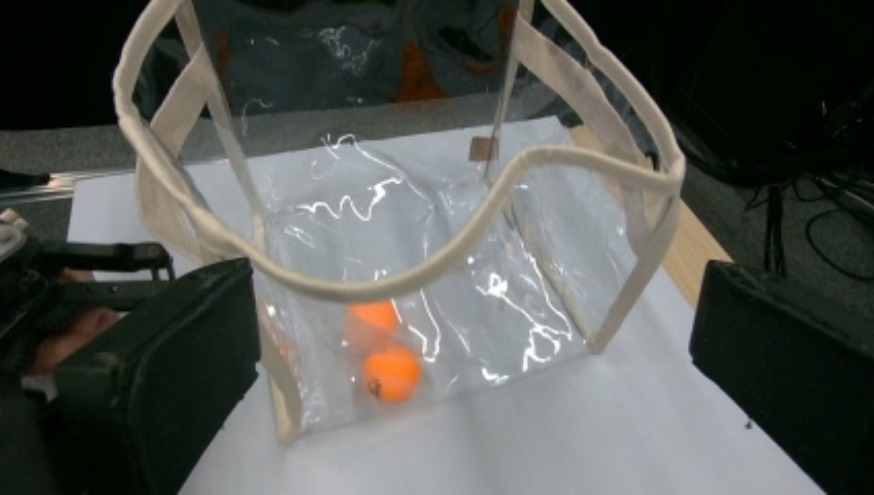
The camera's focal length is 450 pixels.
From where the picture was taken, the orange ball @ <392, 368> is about 13 inches away.
